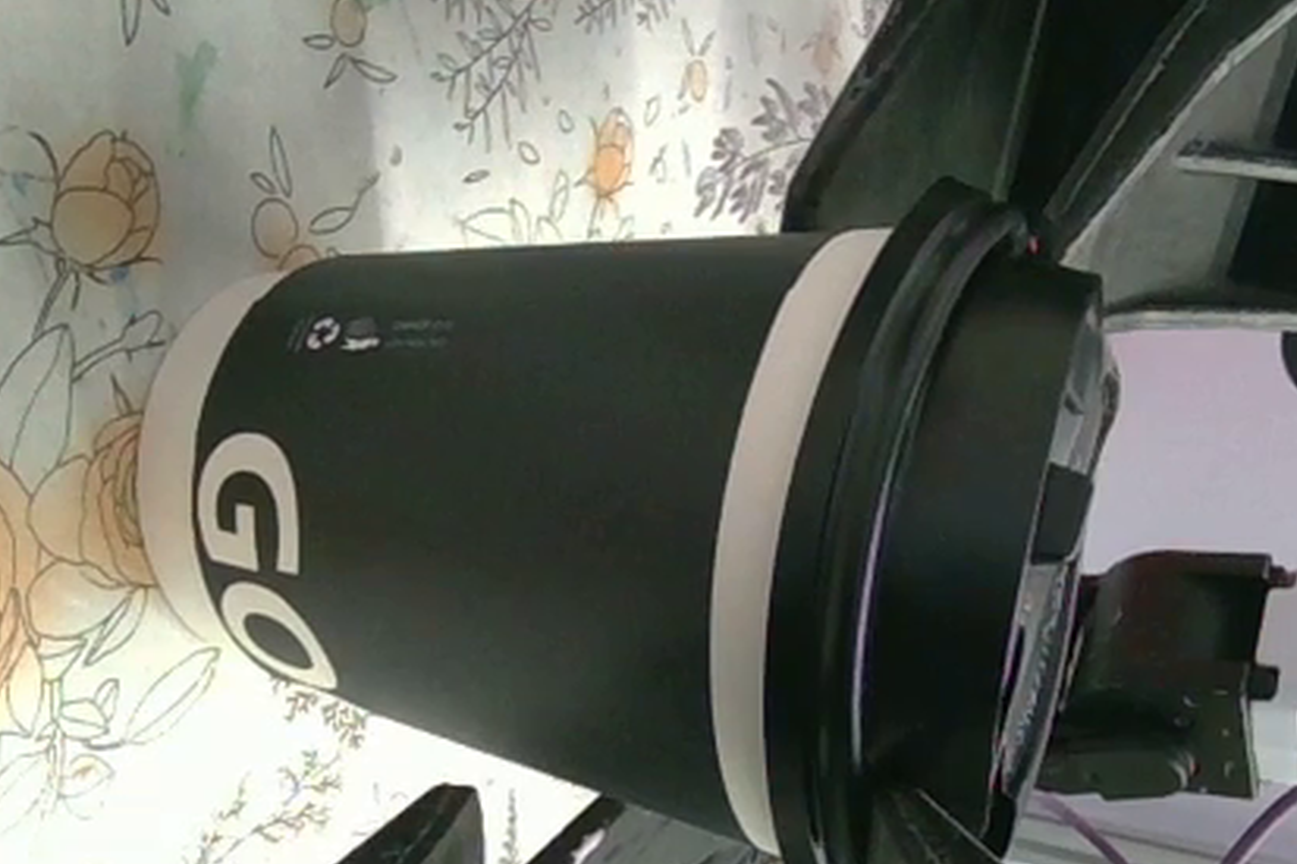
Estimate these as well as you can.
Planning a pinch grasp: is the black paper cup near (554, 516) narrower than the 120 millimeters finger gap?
Yep.
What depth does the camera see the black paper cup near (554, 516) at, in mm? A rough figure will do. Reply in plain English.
Its depth is about 146 millimeters.
